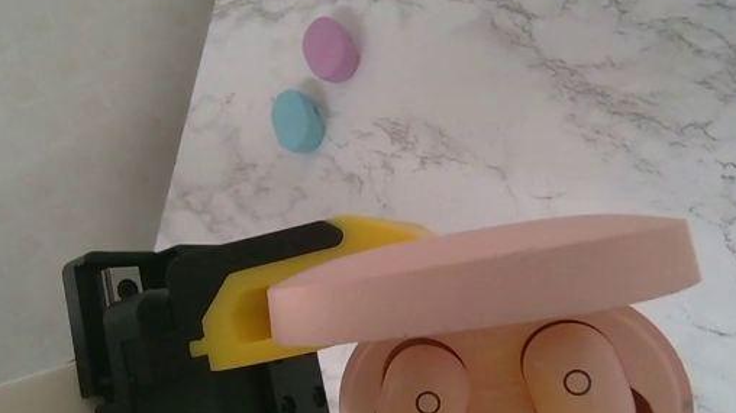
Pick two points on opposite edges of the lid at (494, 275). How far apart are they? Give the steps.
Real span ≈ 5.5 cm
Endpoints: (268, 306), (693, 249)
Span in pixels = √((693 − 268)² + (306 − 249)²) = 429 px
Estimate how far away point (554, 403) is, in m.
0.090
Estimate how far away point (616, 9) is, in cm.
36.3
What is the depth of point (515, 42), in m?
0.406
